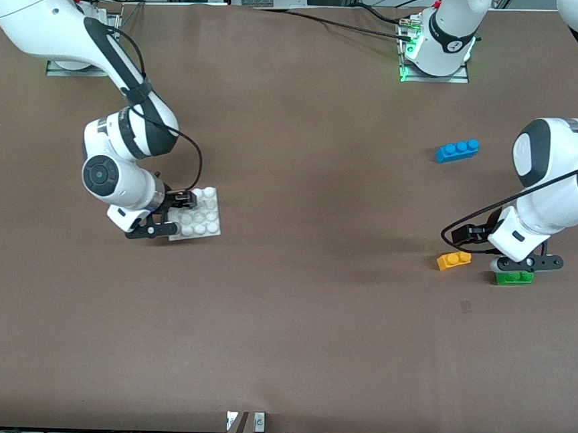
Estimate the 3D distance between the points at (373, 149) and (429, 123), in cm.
17.8
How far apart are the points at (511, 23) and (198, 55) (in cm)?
95.5
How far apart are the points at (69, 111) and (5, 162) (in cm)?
22.0
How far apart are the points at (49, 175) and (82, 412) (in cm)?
60.6
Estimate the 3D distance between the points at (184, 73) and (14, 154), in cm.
51.8
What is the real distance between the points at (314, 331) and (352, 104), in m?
0.641
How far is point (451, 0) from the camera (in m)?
1.051
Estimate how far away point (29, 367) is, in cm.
100.2
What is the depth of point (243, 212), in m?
1.129
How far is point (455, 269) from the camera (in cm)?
107.5
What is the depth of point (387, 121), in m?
1.212
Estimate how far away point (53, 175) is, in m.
1.164
